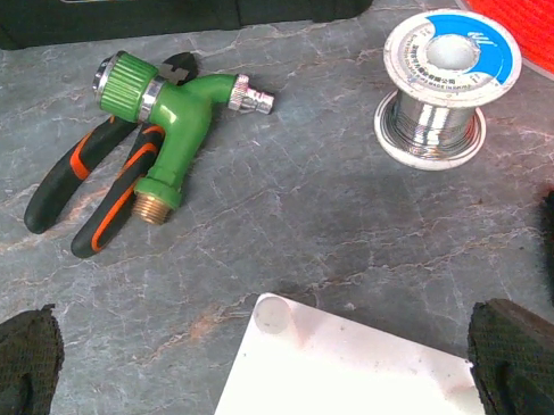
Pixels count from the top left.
Let's figure out how wide the solder spool is. In mm, please. 52
For this image, determine the depth of the solder spool. In mm, please. 219
The solder spool, length end to end (mm)? 87
